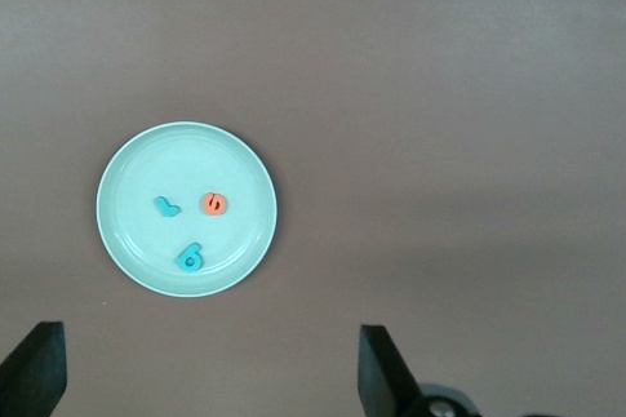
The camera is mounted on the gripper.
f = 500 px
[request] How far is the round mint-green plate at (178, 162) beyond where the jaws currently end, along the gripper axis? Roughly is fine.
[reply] 40 cm or so.
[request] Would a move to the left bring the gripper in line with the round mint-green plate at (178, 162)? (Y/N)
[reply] Y
